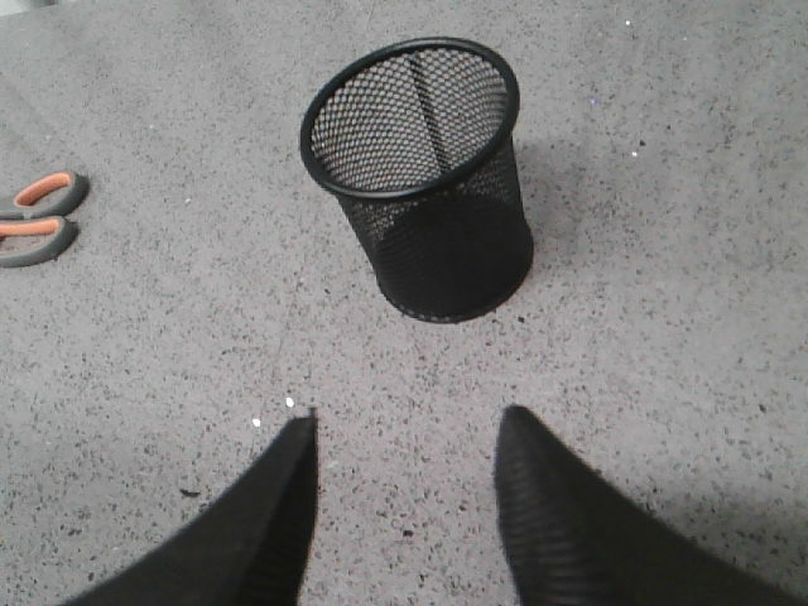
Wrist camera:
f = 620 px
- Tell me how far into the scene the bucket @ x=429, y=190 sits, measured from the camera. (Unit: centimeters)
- about 21.8 centimeters
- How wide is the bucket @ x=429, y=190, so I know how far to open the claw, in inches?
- about 3.1 inches
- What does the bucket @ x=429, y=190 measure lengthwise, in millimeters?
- about 126 millimeters
